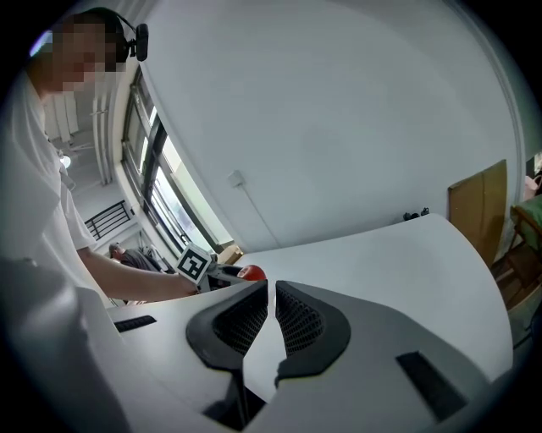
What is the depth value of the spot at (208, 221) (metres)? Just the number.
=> 1.616
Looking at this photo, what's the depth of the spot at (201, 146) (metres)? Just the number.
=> 0.733
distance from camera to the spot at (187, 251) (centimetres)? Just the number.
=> 23.7
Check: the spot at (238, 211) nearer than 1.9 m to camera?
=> Yep.
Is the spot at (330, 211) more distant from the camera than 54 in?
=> Nope.
